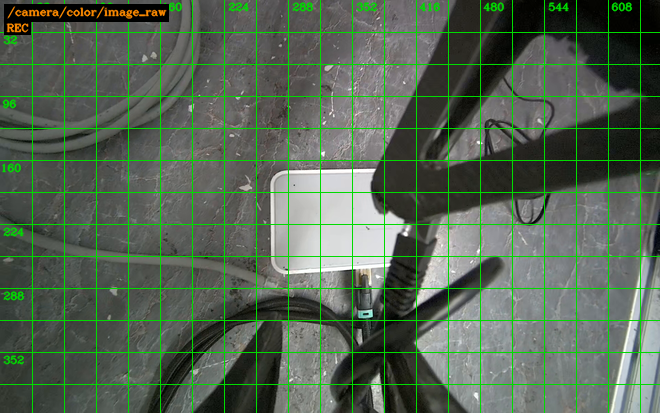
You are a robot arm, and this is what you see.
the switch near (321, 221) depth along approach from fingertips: 82 millimeters
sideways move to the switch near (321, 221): 3 millimeters left
